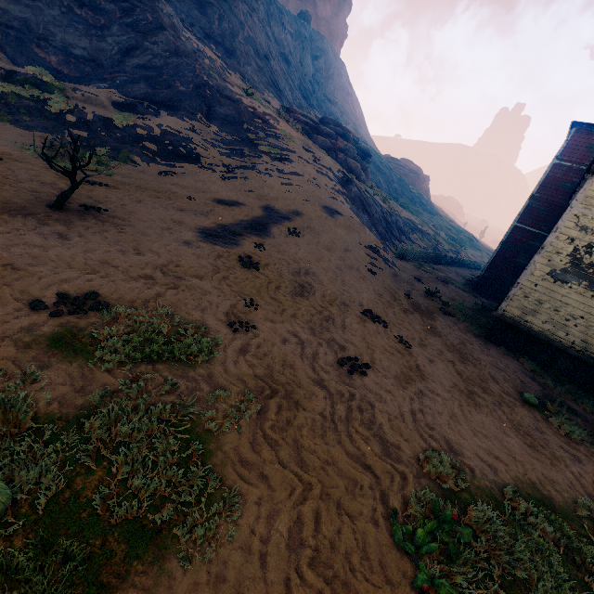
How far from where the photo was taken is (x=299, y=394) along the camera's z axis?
4.45 m

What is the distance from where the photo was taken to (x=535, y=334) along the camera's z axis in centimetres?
1030

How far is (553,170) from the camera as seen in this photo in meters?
18.2

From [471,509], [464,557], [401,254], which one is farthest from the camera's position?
[401,254]

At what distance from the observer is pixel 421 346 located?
322 inches

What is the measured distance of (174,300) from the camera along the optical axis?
18.1ft

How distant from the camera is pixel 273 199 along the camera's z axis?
47.9ft

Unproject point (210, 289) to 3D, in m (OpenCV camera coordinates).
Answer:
(-1.88, -0.17, 6.44)

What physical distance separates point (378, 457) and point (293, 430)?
1.20 m

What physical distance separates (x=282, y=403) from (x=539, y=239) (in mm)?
22130

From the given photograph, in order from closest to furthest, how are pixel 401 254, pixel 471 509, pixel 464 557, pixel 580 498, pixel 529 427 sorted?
pixel 464 557 < pixel 471 509 < pixel 580 498 < pixel 529 427 < pixel 401 254

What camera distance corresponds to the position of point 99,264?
578cm

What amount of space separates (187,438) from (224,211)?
1032 cm

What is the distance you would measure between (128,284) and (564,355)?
1317 cm

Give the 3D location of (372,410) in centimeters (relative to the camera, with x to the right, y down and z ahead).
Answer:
(121, 182, 475)

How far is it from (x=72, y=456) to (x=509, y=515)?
5.13 meters

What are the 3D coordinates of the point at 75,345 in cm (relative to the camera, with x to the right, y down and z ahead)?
(-279, 61, 374)

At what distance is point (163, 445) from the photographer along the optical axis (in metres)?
2.92

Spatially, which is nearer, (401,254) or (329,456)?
(329,456)

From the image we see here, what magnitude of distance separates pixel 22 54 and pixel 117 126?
9.43 m

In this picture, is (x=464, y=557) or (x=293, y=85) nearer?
(x=464, y=557)

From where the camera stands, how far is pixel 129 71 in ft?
65.0

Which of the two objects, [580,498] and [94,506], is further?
[580,498]
